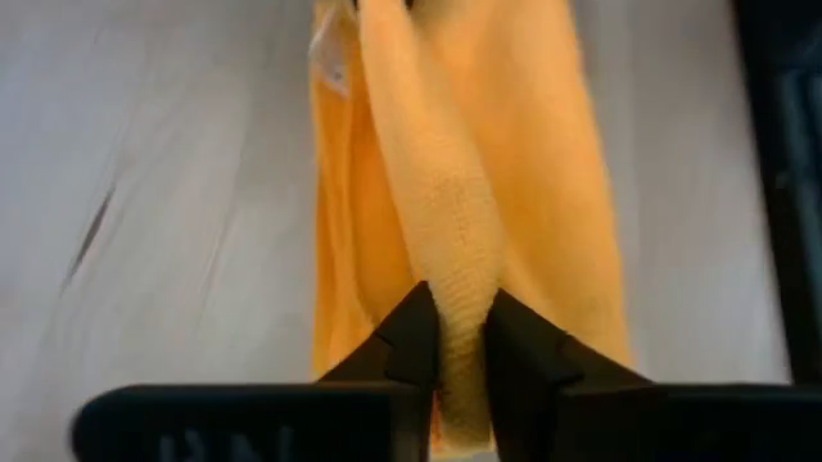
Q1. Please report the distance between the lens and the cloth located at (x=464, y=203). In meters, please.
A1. 0.097 m

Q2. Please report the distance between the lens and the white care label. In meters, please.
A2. 0.138 m

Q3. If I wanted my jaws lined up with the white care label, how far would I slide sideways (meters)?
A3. 0.039 m to the left

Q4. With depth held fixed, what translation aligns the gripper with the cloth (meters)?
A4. 0.002 m to the right, 0.029 m up

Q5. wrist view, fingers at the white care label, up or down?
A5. up

